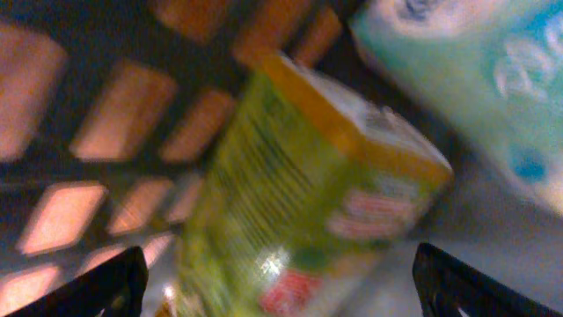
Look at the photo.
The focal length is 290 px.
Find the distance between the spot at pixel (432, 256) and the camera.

3.3 inches

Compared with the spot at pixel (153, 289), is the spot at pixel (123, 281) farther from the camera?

no

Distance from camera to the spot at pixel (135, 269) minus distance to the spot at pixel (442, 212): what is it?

-1.4 inches

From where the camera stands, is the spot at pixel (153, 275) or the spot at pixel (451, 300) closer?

the spot at pixel (451, 300)

